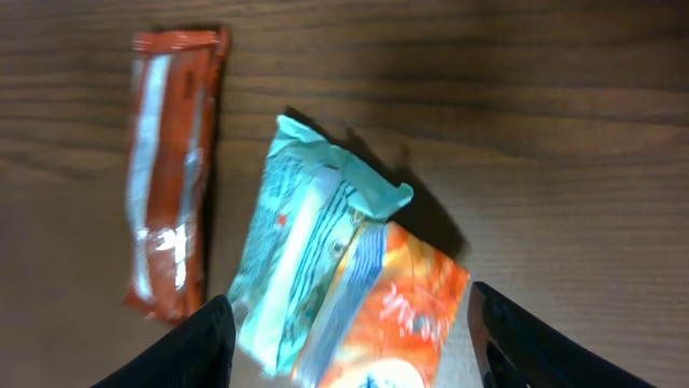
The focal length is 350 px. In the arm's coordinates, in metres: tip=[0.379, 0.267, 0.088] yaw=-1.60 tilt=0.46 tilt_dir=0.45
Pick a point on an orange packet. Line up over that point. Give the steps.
Orange packet: pixel (399, 307)
Spot straight below the gripper: (366, 278)
Gap right in the picture ~ 0.013 m
Gap up in the picture ~ -0.011 m
Picture right, in the arm's axes = (cos(yaw), sin(yaw)) = (cos(-1.60), sin(-1.60)) = (-0.029, -1.000)
Picture up, in the arm's axes = (-sin(yaw), cos(yaw)) = (1.000, -0.029)
Move = gap right * picture right + gap up * picture up = 0.013 * (-0.029, -1.000) + (-0.011) * (1.000, -0.029) = (-0.011, -0.013) m
New position = tip + move = (0.379, 0.267) + (-0.011, -0.013) = (0.368, 0.254) m
Length of the move = sqrt((-0.011)**2 + (-0.013)**2) = 0.017 m
Lined up to begin with (within 0.02 m)? 0.017 < 0.02, so yes
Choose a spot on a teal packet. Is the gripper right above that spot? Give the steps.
Teal packet: pixel (296, 269)
Spot straight below the gripper: (366, 278)
Gap right in the picture ~ -0.033 m
Gap up in the picture ~ -0.002 m
Picture right, in the arm's axes = (cos(yaw), sin(yaw)) = (cos(-1.60), sin(-1.60)) = (-0.029, -1.000)
Picture up, in the arm's axes = (-sin(yaw), cos(yaw)) = (1.000, -0.029)
Move = gap right * picture right + gap up * picture up = -0.033 * (-0.029, -1.000) + (-0.002) * (1.000, -0.029) = (-0.001, 0.033) m
New position = tip + move = (0.379, 0.267) + (-0.001, 0.033) = (0.378, 0.300) m
Length of the move = sqrt((-0.001)**2 + 0.033**2) = 0.033 m
Lined up (within 0.02 m)? 0.033 >= 0.02, so no
